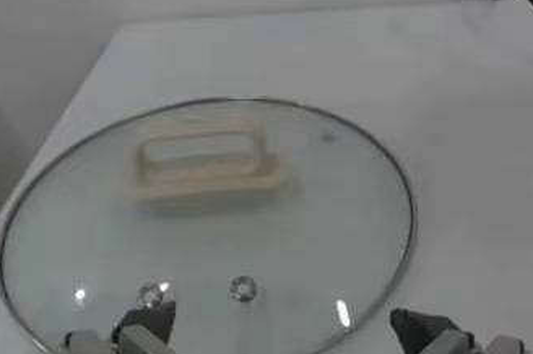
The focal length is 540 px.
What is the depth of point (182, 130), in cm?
33.5
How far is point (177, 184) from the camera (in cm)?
34.5
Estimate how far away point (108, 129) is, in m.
0.454
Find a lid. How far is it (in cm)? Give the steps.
Pixel: (229, 207)
Opposite edges: (10, 215), (412, 240)
Size in pixels = √((412 - 10)² + (240 - 215)²) = 403 px
Physical size ≈ 27.4 cm
Distance = focal length × physical size / size in pixels = 540 × 27.4 / 403 = 36.7 cm
